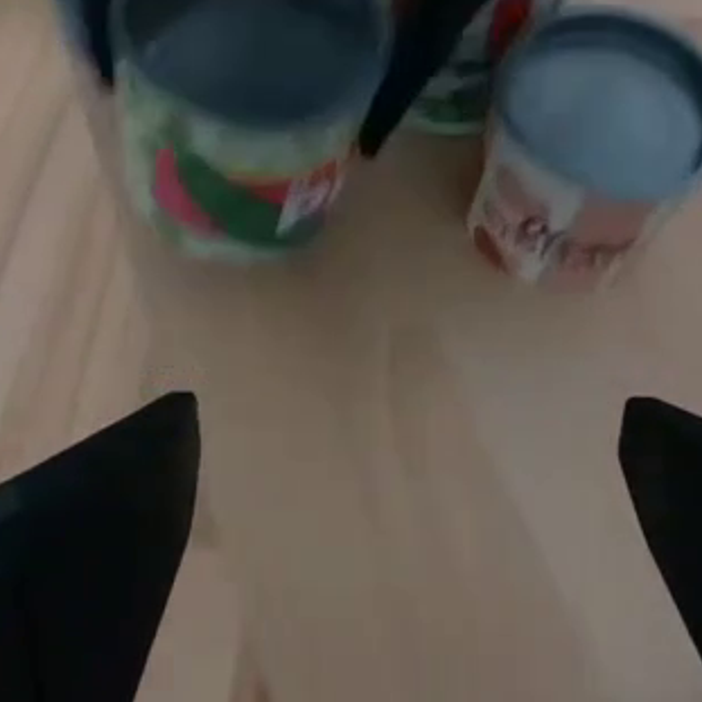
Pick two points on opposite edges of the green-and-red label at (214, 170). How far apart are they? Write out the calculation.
Actual size ≈ 4.9 cm
Endpoints: (130, 156), (337, 191)
Size in pixels = √((337 - 130)² + (191 - 156)²) = 210 px
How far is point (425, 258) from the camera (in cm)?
23.8
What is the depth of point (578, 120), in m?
0.20
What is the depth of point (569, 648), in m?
0.19
